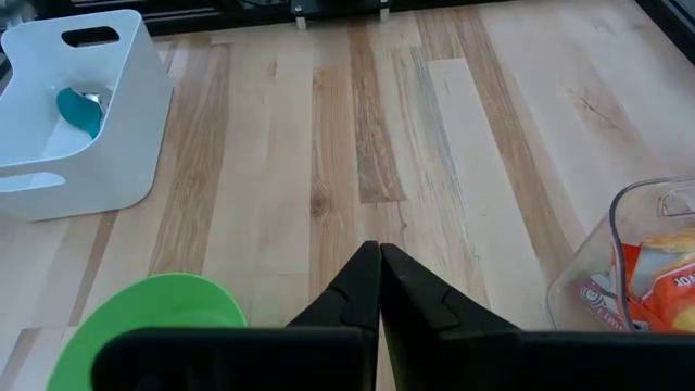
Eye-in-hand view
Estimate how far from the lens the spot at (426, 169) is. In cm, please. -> 32.4
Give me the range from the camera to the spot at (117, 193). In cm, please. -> 30.2
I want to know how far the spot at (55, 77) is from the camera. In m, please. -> 0.384
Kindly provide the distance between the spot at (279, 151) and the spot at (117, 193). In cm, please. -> 14.5
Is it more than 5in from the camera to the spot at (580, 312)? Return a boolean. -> true
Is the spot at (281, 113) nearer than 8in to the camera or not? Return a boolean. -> false
